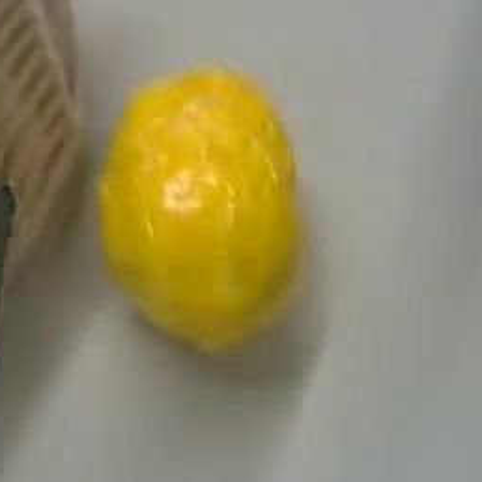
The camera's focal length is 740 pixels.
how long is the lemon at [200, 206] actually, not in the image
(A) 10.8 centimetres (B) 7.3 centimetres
(B) 7.3 centimetres

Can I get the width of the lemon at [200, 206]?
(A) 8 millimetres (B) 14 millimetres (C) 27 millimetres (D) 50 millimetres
(D) 50 millimetres

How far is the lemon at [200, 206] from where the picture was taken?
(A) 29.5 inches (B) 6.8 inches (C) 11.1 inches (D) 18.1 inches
(B) 6.8 inches

